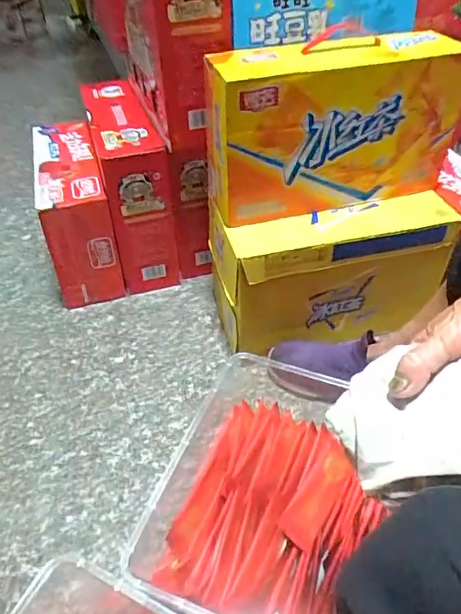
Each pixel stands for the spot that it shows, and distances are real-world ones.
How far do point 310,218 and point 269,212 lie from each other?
0.071 m

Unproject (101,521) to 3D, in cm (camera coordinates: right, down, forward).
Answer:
(-17.1, 28.5, 63.8)

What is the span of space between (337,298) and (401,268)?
10.8 centimetres

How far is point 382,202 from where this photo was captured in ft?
2.523

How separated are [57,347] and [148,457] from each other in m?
0.304

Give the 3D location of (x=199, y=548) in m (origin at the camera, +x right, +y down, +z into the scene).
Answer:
(-0.034, 0.262, 0.521)

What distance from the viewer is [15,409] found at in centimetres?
78.9

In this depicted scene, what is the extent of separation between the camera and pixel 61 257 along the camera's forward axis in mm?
887

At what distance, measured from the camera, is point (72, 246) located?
87.8 centimetres

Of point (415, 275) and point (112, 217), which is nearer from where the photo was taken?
point (415, 275)

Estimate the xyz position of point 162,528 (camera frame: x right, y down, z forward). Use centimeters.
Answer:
(-8.8, 28.7, 62.2)

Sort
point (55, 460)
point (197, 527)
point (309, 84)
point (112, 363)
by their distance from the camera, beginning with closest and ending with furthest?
point (197, 527), point (309, 84), point (55, 460), point (112, 363)

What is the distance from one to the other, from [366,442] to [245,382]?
0.479 meters

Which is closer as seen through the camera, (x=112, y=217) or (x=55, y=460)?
(x=55, y=460)

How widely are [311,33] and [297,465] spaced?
661 mm

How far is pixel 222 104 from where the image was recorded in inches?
24.00

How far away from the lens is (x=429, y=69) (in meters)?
0.645

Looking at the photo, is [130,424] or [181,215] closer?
[130,424]

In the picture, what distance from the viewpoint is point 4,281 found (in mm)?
1053

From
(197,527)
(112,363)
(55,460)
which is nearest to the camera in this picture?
(197,527)

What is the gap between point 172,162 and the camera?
83.0 centimetres

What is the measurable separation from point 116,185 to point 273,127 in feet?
1.057

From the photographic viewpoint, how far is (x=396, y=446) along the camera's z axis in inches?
12.07
